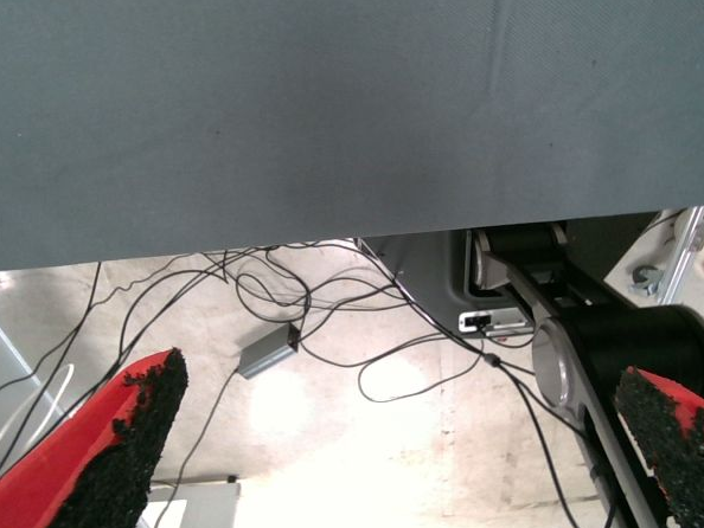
Camera distance of pixel (116, 65)?
(A) 30.5 cm (B) 12.6 cm (C) 19.6 cm
C

Depth reading at pixel (84, 199)?
(A) 13.9 cm (B) 8.4 cm (C) 5.0 cm (D) 23.1 cm
D

So which is further, pixel (538, 143) or pixel (249, 411)?
(A) pixel (249, 411) (B) pixel (538, 143)
A

camera to pixel (168, 269) distance pls
(A) 132.5 cm (B) 289.8 cm (C) 60.5 cm (D) 27.7 cm
A

